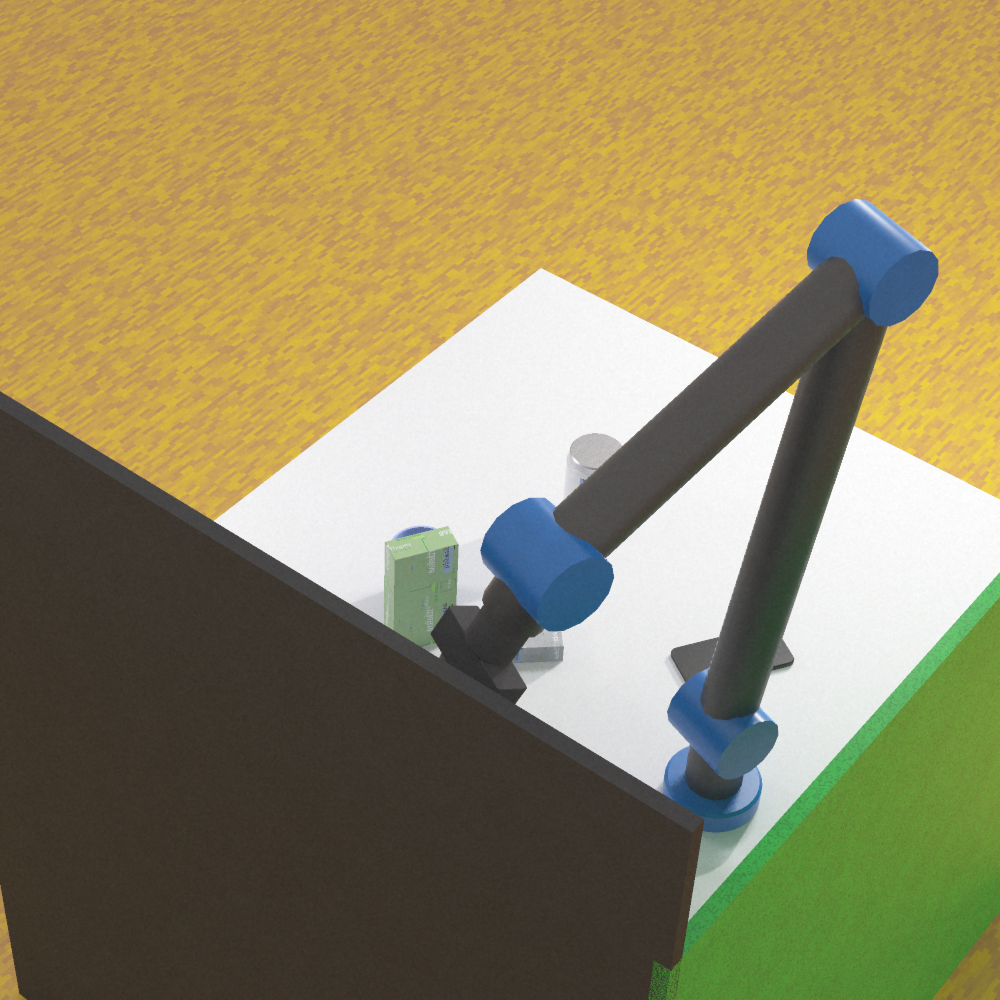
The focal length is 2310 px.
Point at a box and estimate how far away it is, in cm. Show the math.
Position in the image: (419, 582)
Opposite edges: (384, 586), (456, 586)
Apparent size = 456 - 384 = 72 px
Actual size ≈ 9.5 cm
Depth = focal length * actual size / apparent size = 2310 * 9.5 / 72 = 304.8 cm
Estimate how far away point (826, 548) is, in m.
3.229
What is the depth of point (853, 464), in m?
3.358
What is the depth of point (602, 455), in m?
3.160
